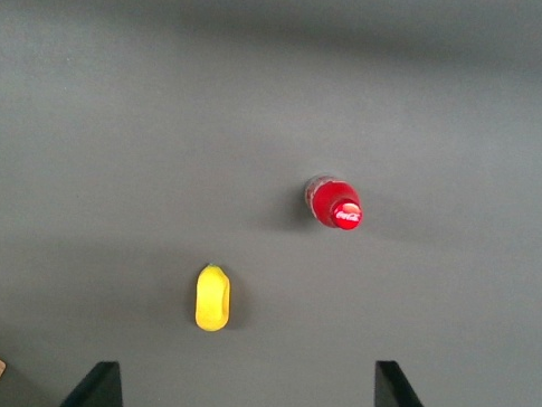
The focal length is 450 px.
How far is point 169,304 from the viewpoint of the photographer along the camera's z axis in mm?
616

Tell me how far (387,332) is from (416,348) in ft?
0.171

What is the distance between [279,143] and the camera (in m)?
0.587

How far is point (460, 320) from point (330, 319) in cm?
19.2

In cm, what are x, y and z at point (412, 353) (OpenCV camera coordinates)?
(21.0, 22.3, 65.2)

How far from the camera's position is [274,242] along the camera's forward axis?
607mm

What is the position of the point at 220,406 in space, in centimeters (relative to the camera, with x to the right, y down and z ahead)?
(-7.4, 30.0, 64.7)

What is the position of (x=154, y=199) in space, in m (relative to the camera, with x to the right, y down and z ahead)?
(-0.155, -0.005, 0.591)

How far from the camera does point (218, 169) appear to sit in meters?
0.588

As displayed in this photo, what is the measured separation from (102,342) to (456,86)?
59.5 centimetres

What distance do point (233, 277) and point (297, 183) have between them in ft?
0.516

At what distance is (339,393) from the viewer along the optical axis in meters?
0.654

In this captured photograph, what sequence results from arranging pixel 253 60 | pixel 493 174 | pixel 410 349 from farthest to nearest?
pixel 410 349 > pixel 493 174 > pixel 253 60

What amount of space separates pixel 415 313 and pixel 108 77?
525 mm

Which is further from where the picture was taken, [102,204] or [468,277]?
[468,277]

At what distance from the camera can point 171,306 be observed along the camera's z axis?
616 millimetres

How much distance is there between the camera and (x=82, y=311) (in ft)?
2.012

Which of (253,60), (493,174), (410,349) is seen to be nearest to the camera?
(253,60)

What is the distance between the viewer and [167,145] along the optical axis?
580 mm

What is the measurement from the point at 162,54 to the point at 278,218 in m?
0.256

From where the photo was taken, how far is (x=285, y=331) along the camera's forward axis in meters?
0.631

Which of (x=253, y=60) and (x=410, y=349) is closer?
(x=253, y=60)
